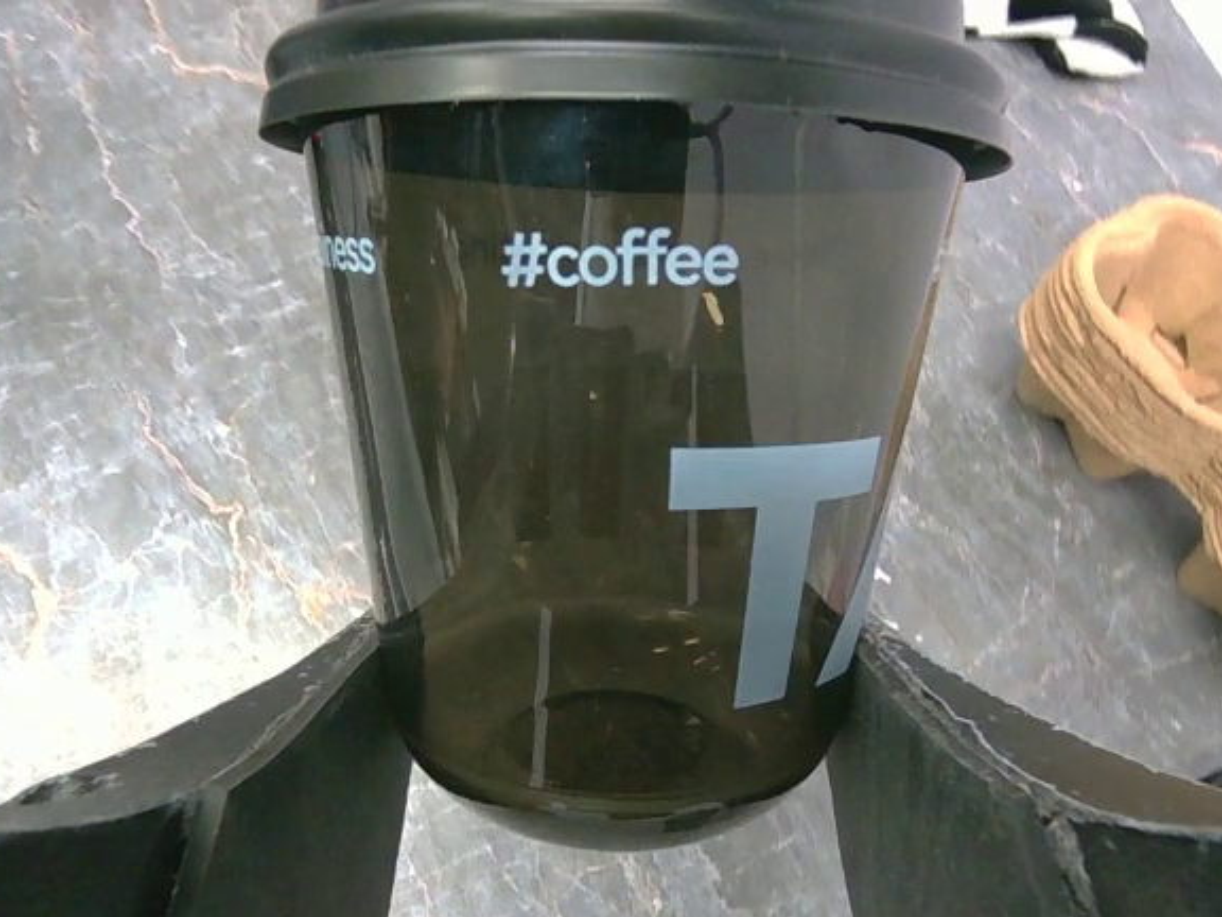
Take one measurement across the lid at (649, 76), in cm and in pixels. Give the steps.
True size ~ 7.3 cm
Opposite edges: (266, 60), (1006, 92)
Size in the image = sqrt((1006 - 266)**2 + (92 - 60)**2) = 741 px
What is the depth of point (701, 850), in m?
0.310
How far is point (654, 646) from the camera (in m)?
0.100
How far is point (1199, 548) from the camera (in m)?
0.382
